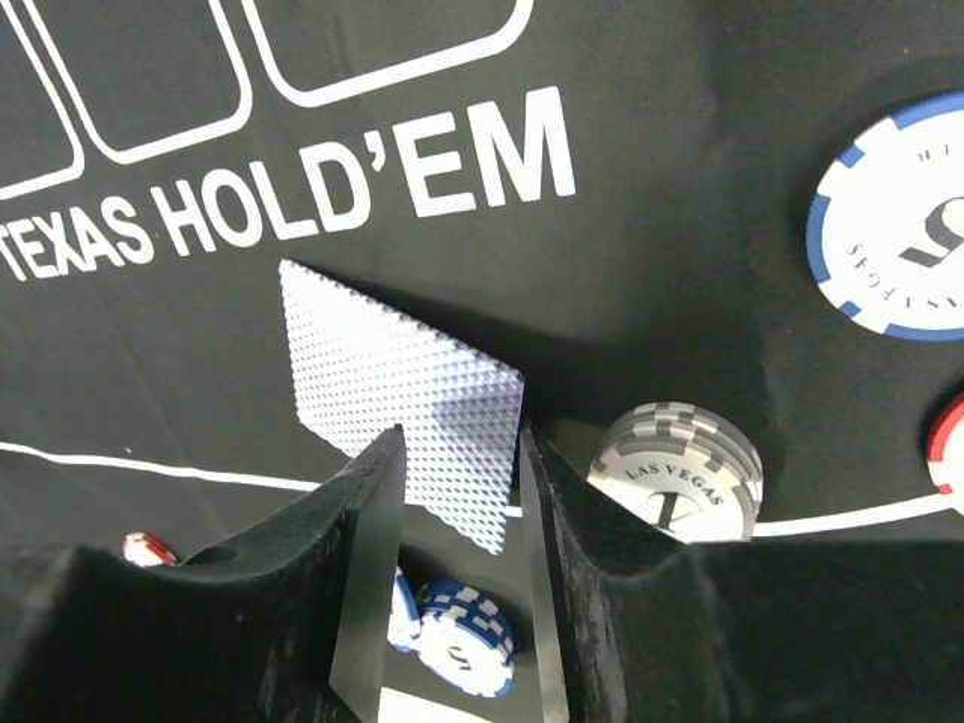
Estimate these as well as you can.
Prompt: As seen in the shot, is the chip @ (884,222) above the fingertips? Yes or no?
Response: yes

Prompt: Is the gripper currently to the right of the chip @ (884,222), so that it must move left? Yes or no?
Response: no

